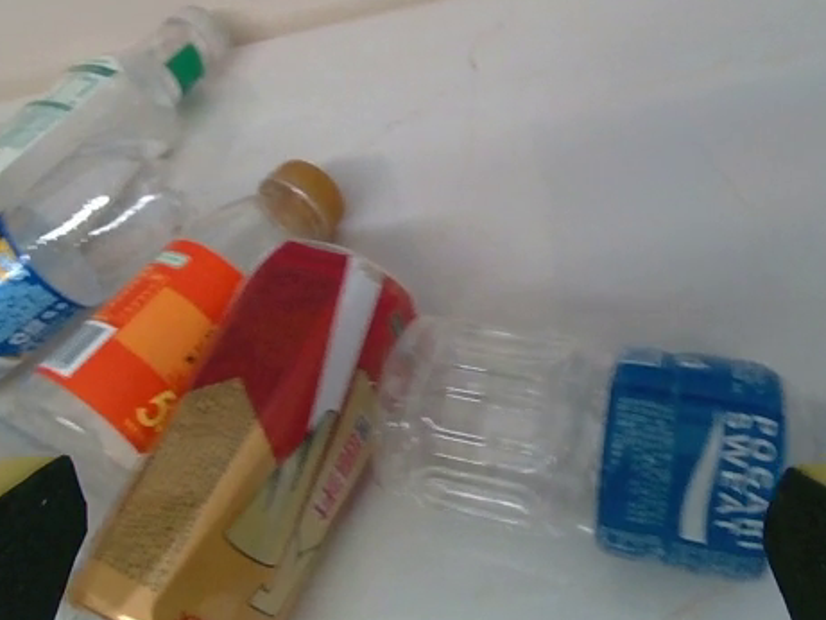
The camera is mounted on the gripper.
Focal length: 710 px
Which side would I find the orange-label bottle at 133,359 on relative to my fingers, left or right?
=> Left
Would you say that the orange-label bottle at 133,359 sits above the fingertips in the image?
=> Yes
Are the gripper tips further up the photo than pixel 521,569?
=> Yes
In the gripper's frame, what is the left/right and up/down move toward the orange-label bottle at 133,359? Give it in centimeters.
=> 10.5 centimeters left and 8.1 centimeters down
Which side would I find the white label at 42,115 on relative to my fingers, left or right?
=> Left
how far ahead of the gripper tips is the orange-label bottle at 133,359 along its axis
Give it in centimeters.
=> 14.0 centimeters
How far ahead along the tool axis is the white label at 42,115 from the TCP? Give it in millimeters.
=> 285 millimeters
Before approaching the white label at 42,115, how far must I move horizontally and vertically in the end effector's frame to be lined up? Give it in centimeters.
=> 19.9 centimeters left and 3.3 centimeters down
